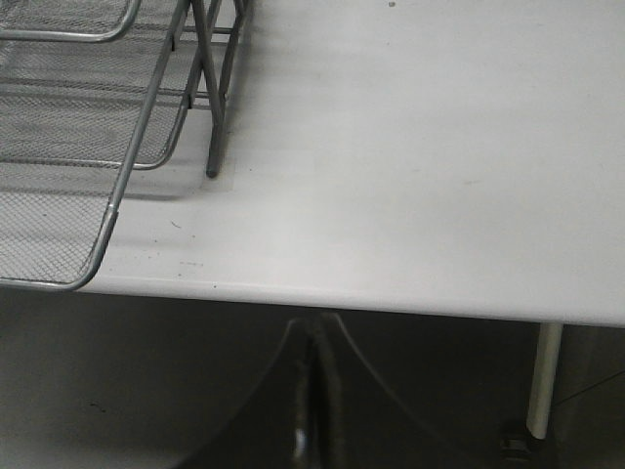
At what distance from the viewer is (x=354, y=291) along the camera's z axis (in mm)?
393

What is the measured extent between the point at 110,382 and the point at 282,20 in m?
0.79

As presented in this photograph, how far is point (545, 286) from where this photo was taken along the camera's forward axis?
394 mm

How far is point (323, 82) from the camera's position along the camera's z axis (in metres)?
0.52

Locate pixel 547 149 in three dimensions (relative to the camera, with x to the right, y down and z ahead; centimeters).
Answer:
(23.0, -7.1, 46.8)

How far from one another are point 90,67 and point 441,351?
2.462 feet

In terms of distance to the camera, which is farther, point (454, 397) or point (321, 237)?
point (454, 397)

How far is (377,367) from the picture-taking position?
0.89m

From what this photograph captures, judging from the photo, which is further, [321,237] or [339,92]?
[339,92]

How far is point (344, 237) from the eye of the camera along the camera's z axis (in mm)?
419

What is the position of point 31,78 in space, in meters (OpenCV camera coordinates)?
(-0.290, -0.151, 0.508)

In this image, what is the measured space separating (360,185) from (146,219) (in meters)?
0.20

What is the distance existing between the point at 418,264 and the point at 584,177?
7.35 inches

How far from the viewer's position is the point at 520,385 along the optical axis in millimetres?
936

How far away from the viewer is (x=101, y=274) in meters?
0.40

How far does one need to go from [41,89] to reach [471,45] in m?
0.47

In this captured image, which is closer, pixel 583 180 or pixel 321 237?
pixel 321 237

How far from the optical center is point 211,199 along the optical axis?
0.44 m

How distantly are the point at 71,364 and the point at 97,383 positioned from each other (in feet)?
0.21

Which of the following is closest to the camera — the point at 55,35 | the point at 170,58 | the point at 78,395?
the point at 55,35

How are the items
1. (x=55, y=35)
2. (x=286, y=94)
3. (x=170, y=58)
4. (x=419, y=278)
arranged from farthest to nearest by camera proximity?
1. (x=286, y=94)
2. (x=419, y=278)
3. (x=170, y=58)
4. (x=55, y=35)

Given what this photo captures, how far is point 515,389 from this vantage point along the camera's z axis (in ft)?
3.07

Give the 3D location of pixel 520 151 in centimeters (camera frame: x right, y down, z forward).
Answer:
(20.4, -6.9, 46.7)
